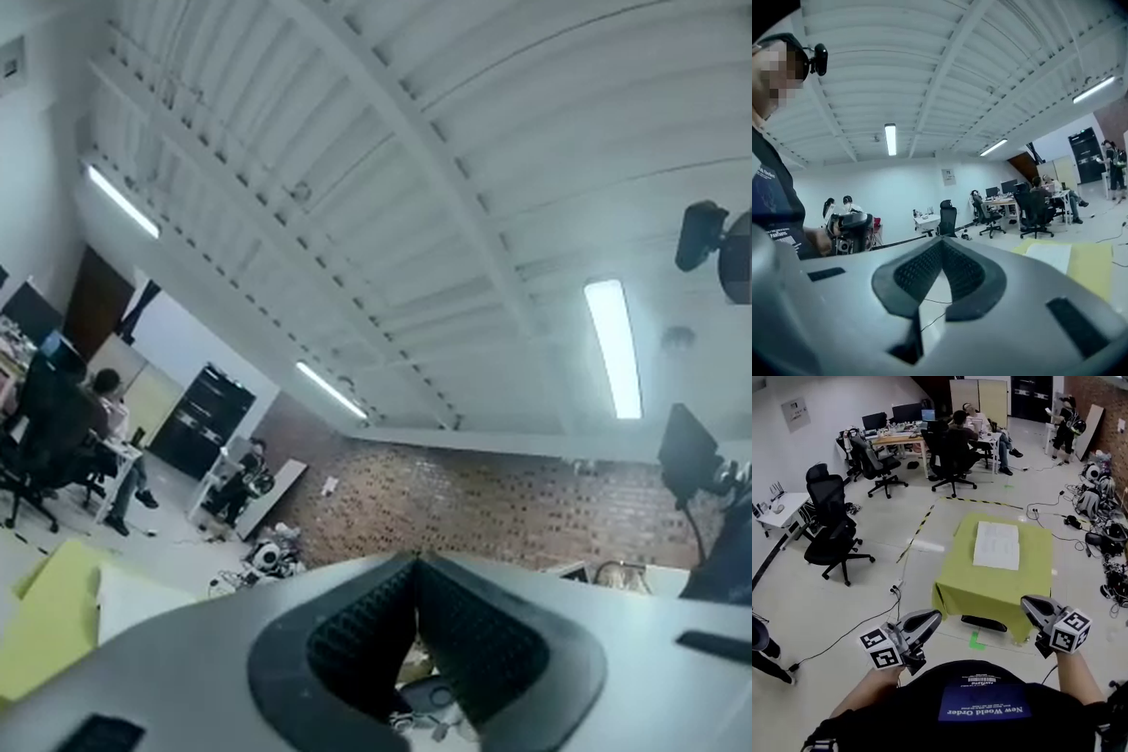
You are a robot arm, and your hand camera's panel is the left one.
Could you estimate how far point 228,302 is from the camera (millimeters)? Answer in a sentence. The z-distance from the camera to point 228,302 is 3640 mm.
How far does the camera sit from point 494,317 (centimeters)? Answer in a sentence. From the viewpoint of this photo, point 494,317 is 214.5 cm away.
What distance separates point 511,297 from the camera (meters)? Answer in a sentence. Measured from the camera, point 511,297 is 1.723 m away.
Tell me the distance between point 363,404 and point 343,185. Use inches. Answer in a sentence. The estimated distance from point 343,185 to point 363,404 is 129.7 in.
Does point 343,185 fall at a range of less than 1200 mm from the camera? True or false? False.
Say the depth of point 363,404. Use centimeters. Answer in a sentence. The camera sees point 363,404 at a depth of 465.6 cm.
